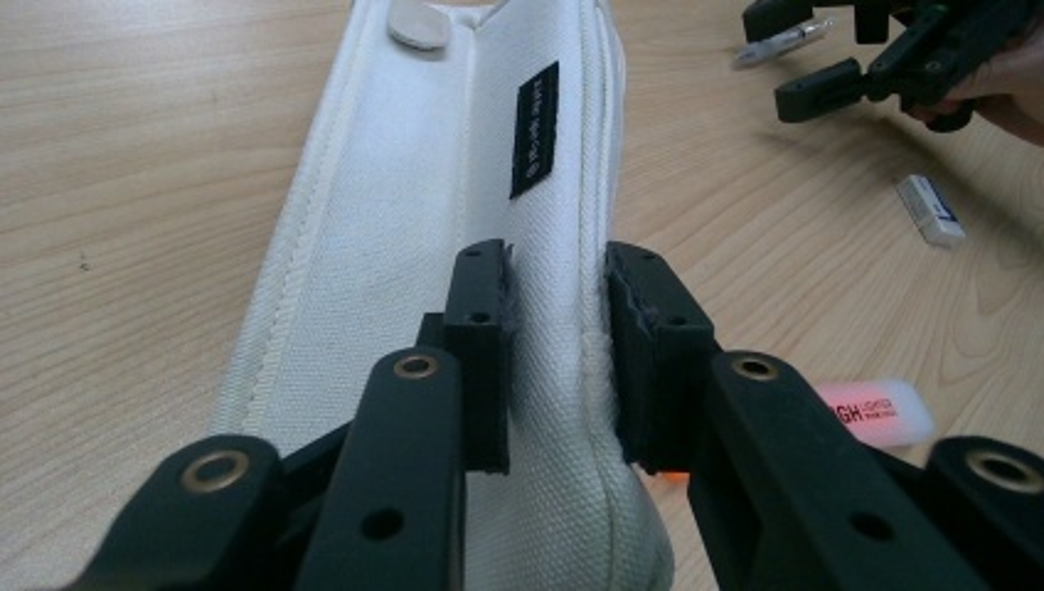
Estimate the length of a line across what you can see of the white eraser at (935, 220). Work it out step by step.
Real size ≈ 4.6 cm
Edge pixels: (908, 176), (951, 245)
Apparent size = √((951 - 908)² + (245 - 176)²) = 81 px
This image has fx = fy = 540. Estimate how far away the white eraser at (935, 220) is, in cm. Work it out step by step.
Distance from the camera = focal length · real size / apparent size = 540 · 4.6 / 81 = 30.7 cm
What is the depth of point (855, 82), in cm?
27.5
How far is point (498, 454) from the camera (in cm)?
8.7
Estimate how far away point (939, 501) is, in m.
0.059
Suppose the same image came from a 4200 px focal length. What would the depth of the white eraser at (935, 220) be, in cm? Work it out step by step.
Distance from the camera = focal length · real size / apparent size = 4200 · 4.6 / 81 = 238.5 cm
